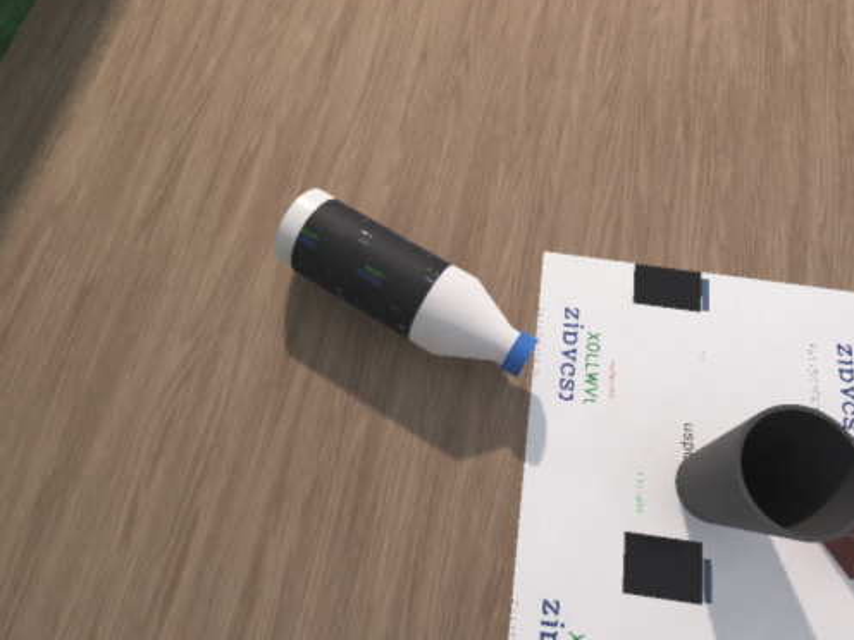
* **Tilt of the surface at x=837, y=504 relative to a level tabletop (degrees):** 85
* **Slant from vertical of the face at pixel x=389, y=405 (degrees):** 90
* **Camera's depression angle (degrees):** 71
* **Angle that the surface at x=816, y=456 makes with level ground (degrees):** 85
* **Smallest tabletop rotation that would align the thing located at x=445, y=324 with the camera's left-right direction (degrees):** 32
